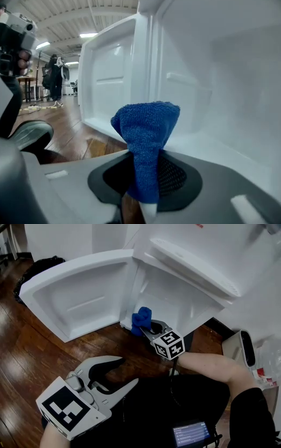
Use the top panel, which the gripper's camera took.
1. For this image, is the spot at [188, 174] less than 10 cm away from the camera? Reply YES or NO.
YES
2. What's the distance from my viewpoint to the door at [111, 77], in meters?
About 0.239 m
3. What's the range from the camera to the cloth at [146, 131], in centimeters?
About 8.6 cm
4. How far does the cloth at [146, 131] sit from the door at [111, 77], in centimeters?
About 22.3 cm
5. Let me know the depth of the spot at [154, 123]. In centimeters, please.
About 8.5 cm
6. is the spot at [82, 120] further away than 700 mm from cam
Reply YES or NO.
NO
